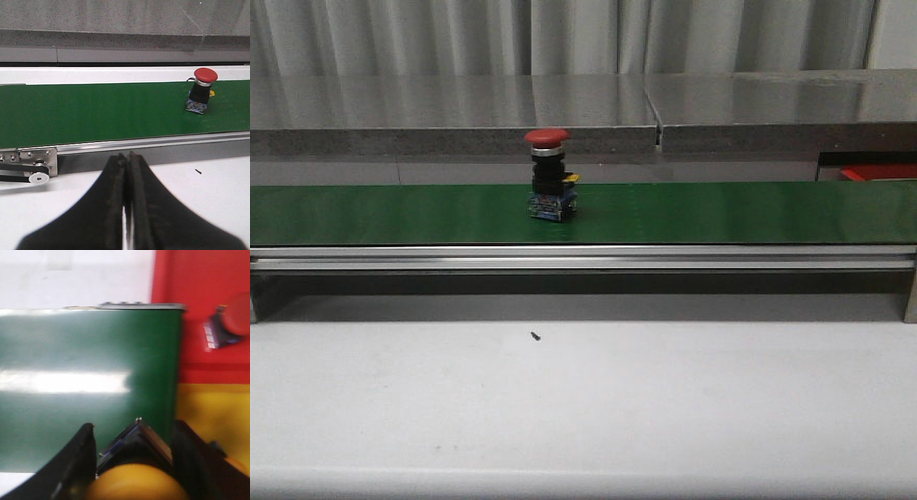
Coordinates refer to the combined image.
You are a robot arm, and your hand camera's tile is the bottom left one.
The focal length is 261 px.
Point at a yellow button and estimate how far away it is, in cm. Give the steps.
Location: (135, 483)
Opposite edges: (92, 484), (179, 484)
Size in pixels = 179 - 92 = 87 px
Real size ≈ 2.8 cm
Depth = focal length * real size / size in pixels = 261 * 2.8 / 87 = 8.4 cm
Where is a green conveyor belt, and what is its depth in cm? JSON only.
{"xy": [69, 383], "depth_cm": 23.9}
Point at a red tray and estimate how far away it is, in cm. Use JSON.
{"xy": [202, 313], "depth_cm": 30.5}
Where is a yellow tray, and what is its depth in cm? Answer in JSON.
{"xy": [239, 425], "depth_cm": 29.9}
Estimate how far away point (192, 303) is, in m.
0.31
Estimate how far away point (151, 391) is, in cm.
23.5
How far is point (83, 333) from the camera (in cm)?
23.9
